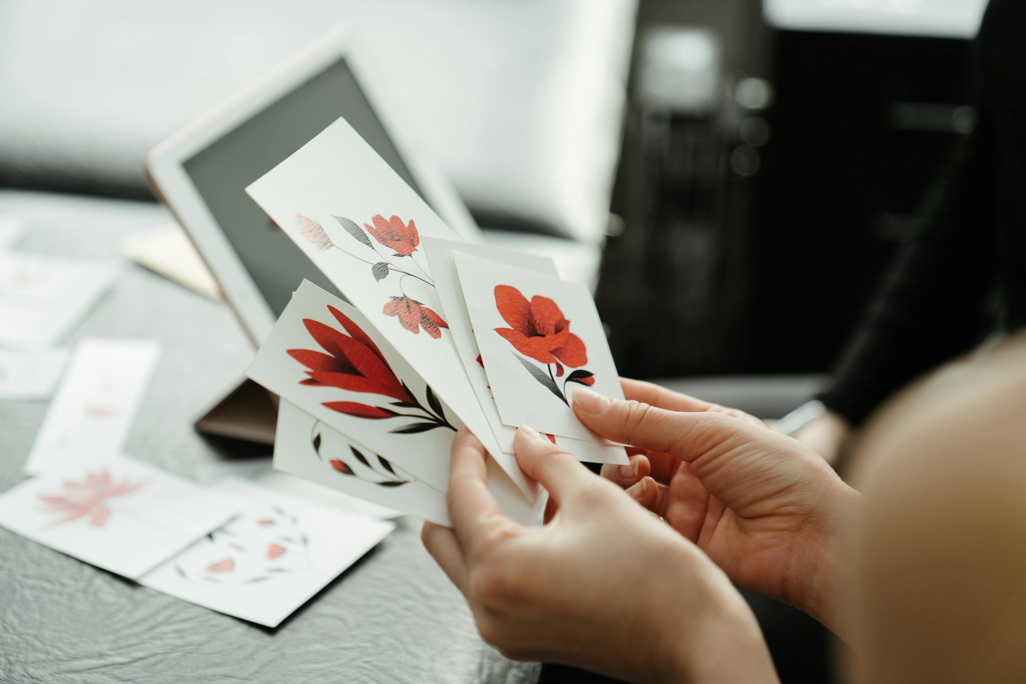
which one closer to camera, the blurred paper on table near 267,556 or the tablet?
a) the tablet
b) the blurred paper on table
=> b
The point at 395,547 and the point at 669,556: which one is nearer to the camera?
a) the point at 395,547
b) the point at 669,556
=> b
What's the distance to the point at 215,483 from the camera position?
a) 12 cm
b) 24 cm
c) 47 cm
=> c
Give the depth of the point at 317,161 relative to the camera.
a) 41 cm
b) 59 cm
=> a
